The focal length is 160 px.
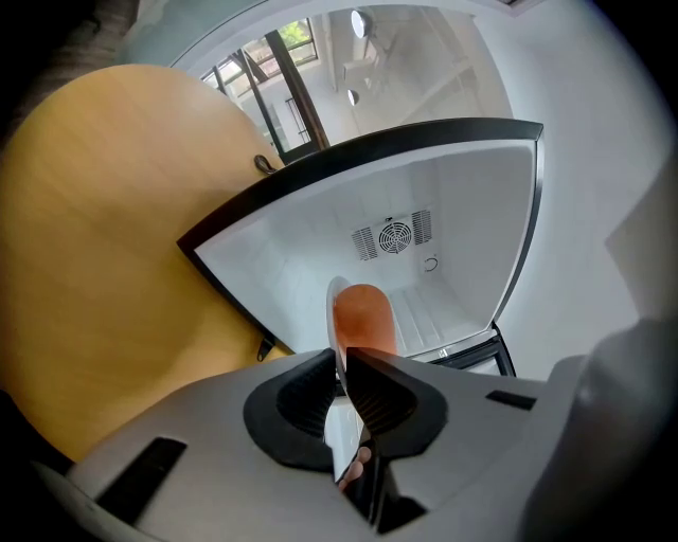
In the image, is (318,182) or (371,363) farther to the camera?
(318,182)

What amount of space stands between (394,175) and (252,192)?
270mm

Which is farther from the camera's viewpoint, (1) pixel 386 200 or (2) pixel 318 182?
(1) pixel 386 200

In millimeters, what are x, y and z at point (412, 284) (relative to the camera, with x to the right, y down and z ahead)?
(210, 44, 441)

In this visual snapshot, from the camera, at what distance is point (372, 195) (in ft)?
0.997

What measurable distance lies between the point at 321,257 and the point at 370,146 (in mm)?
306

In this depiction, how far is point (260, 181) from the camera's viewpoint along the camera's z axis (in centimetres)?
11.4

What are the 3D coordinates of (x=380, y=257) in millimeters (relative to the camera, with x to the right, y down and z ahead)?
(101, -29, 395)

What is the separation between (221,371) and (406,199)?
0.443 metres

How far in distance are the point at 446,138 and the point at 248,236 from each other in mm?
276

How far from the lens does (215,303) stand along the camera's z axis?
0.199 m

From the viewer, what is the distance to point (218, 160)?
25.0cm

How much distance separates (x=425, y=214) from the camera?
1.077 ft

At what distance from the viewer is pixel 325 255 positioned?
388 millimetres

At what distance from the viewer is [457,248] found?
317 mm

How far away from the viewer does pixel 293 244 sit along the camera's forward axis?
36.0cm

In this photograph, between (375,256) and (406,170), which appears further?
(375,256)

